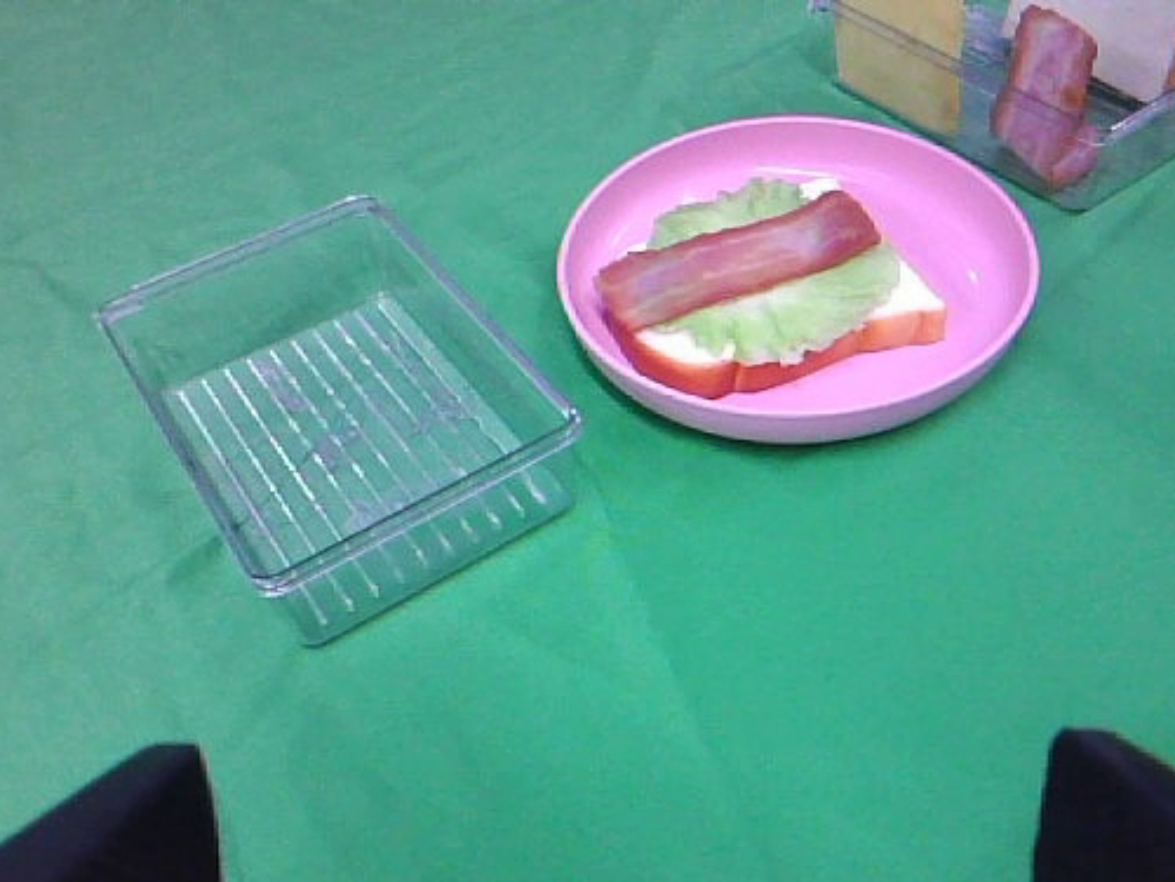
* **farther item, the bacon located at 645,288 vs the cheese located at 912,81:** The cheese
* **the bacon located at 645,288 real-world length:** 5 in
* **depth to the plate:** 22 in
